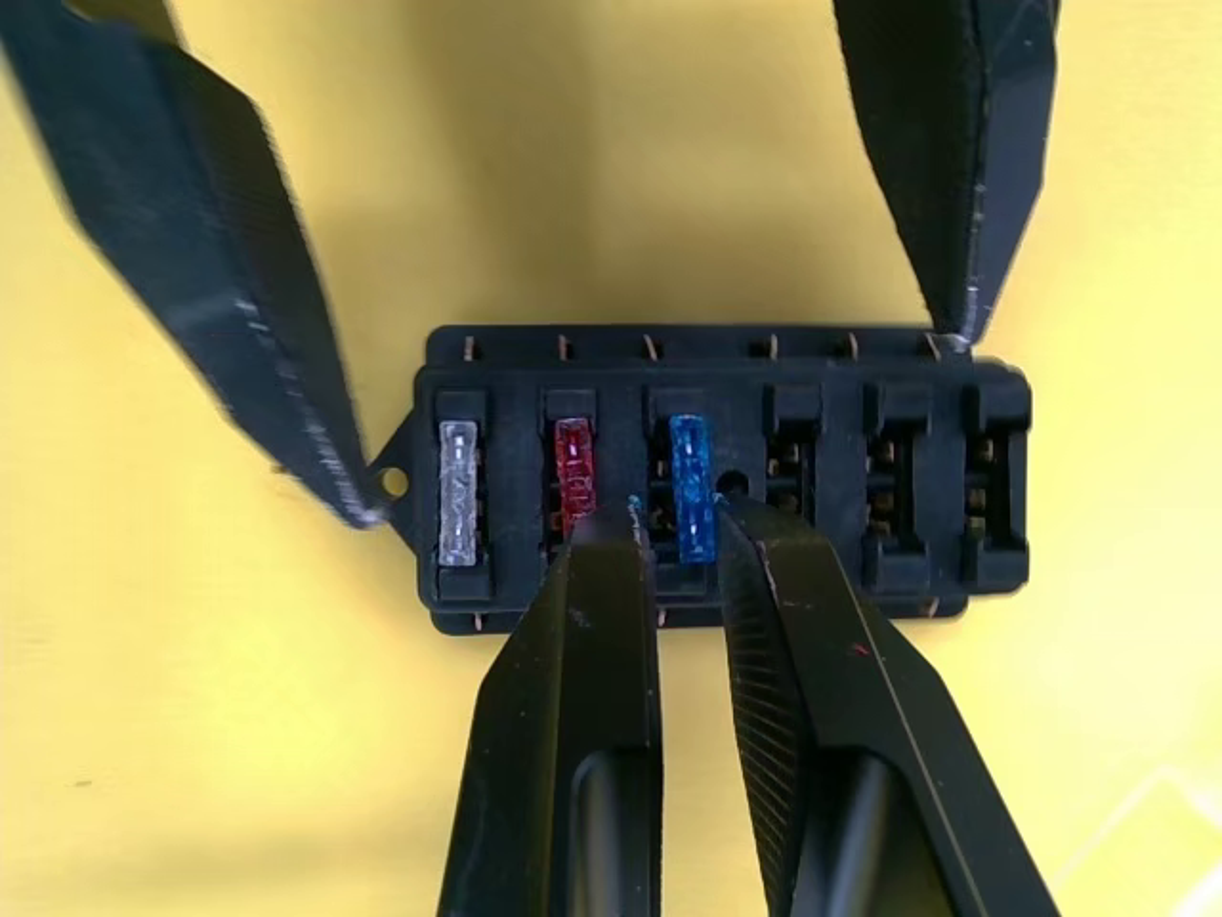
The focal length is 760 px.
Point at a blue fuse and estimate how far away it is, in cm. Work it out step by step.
Pixel: (690, 430)
Opposite edges: (687, 414), (698, 563)
Span in the image = sqrt((698 - 687)^2 + (563 - 414)^2) = 149 px
Physical span: about 2.2 cm
Depth = focal length * physical span / span in the image = 760 * 2.2 / 149 = 11.2 cm
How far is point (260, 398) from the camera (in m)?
0.076
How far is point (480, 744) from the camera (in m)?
0.061
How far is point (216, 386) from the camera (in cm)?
7.5
